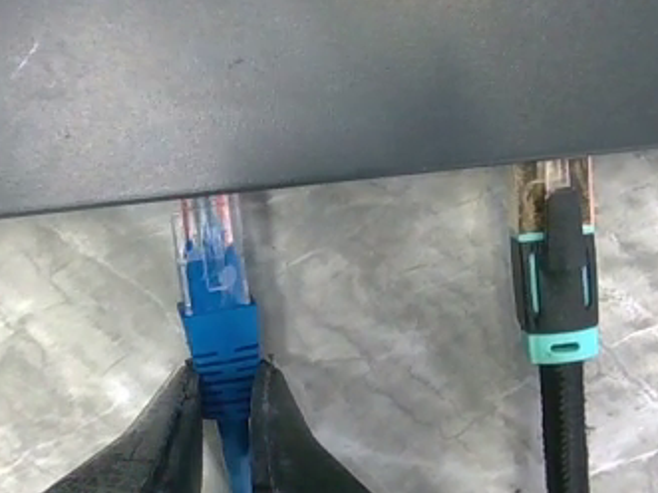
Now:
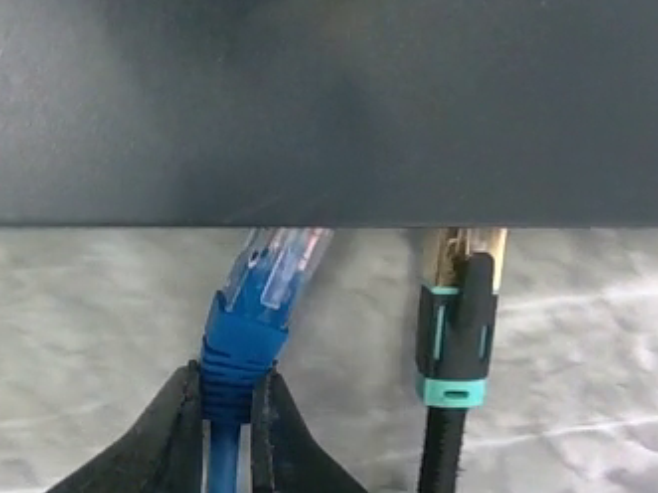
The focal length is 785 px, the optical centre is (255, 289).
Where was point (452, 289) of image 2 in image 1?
moved
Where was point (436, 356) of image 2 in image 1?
moved
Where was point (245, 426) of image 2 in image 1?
on the gripper
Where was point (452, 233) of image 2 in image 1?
moved
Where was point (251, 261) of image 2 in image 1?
moved
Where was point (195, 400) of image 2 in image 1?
on the gripper
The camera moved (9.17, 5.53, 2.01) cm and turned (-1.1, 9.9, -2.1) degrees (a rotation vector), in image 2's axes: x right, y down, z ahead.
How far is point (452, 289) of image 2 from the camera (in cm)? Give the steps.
In image 1: it moved, so can't triangulate
Depth ≈ 13.9 cm
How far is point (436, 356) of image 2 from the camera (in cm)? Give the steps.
In image 1: it moved, so can't triangulate
Depth ≈ 14.3 cm
